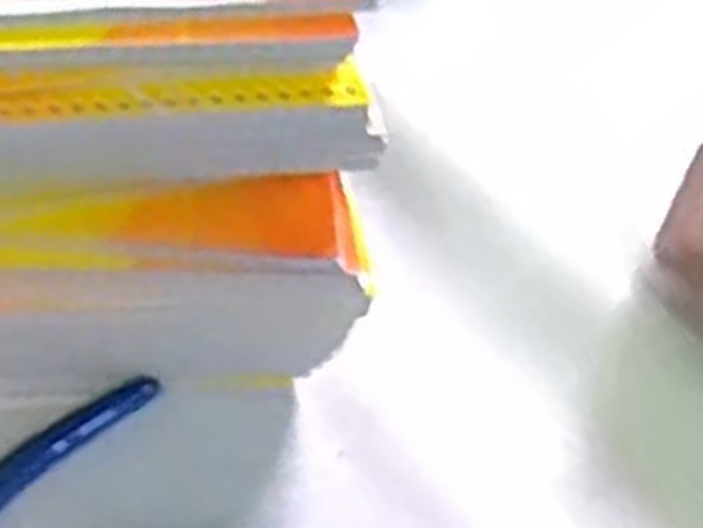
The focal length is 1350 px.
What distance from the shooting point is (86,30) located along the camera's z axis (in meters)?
0.35

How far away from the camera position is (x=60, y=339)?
1.341ft

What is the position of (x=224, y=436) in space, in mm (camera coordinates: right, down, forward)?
(-42, 57, 445)

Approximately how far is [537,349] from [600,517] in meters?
0.07

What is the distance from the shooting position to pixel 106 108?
358mm

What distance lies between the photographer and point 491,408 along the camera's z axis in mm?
468

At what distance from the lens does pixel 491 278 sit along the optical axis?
0.51 m

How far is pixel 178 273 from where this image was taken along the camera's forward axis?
40.0cm

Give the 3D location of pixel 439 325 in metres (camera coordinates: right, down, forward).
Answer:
(0.030, 0.022, 0.491)

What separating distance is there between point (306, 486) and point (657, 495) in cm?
11.3

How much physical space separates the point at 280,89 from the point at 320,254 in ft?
0.18

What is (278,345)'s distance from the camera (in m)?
0.44

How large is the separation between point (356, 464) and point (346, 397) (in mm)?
27

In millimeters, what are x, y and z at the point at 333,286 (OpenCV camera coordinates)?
(-6, 7, 413)

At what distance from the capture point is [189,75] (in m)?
0.36

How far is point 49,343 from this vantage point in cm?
40.9
